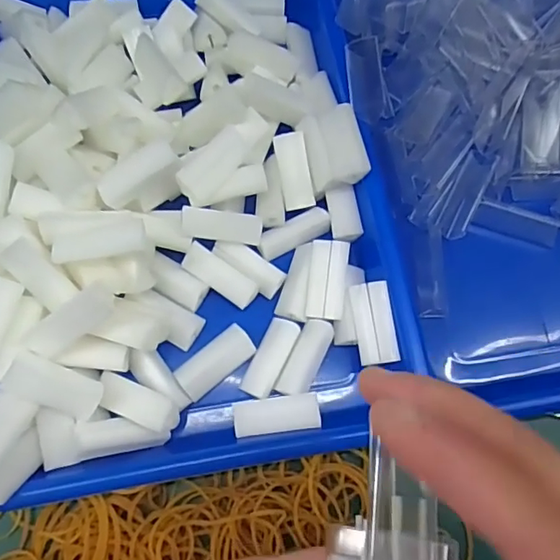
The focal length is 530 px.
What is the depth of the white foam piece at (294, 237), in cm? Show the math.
Edge pixels: (259, 250), (329, 215)
Real size ≈ 4.7 cm
Size in the image = sqrt((329 - 259)^2 + (250 - 215)^2) = 78 px
Distance = focal length * real size / size in the image = 530 * 4.7 / 78 = 31.9 cm
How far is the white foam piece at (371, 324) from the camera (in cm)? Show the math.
Edge pixels: (367, 282), (382, 364)
Real size ≈ 4.6 cm
Size in the image = sqrt((382 - 367)^2 + (364 - 282)^2) = 83 px
Distance = focal length * real size / size in the image = 530 * 4.6 / 83 = 29.4 cm
